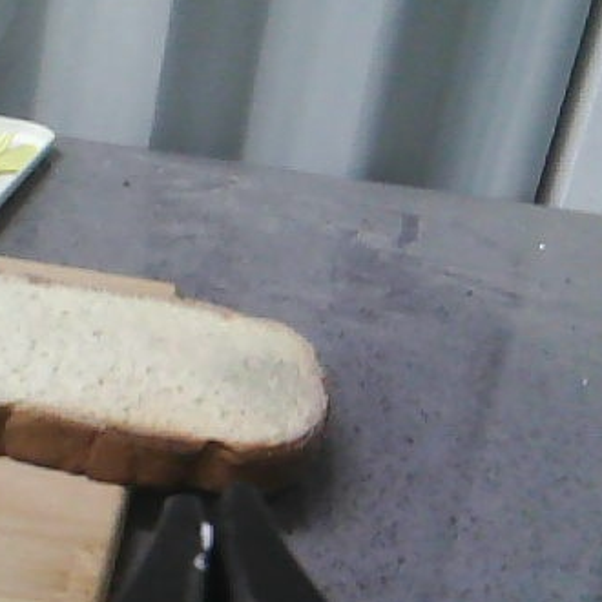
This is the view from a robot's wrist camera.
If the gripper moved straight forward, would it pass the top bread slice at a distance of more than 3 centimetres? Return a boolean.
true

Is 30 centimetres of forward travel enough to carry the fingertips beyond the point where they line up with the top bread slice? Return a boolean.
true

